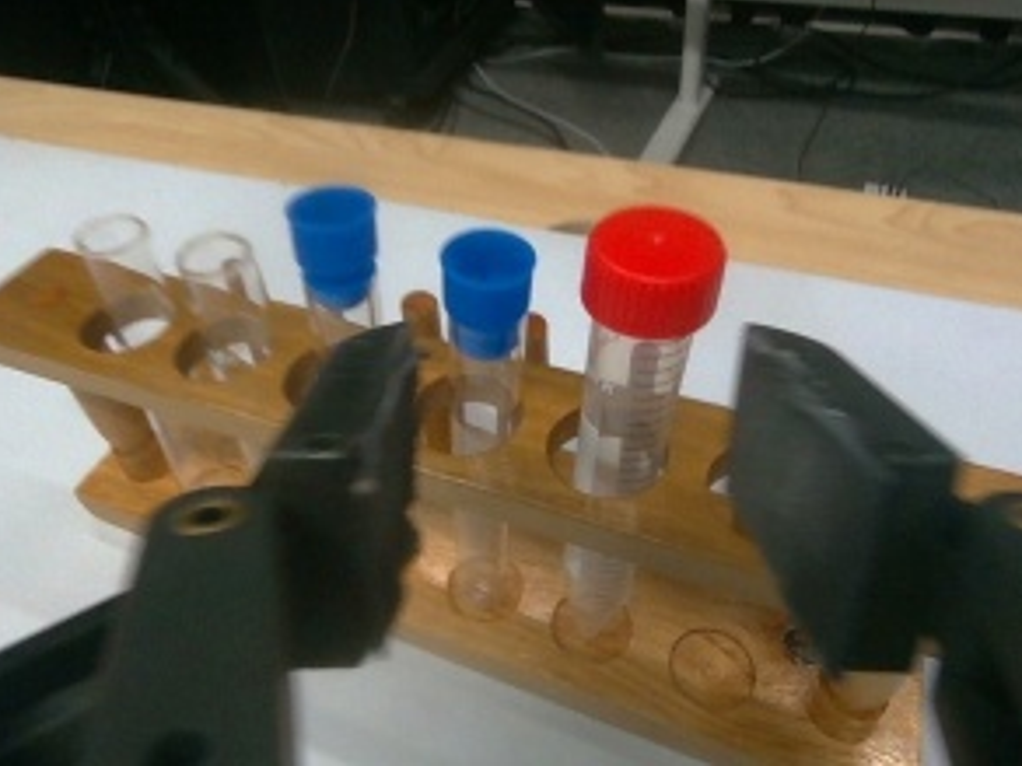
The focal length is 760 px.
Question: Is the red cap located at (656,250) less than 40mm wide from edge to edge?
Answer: yes

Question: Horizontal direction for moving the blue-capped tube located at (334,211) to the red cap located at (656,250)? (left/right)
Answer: right

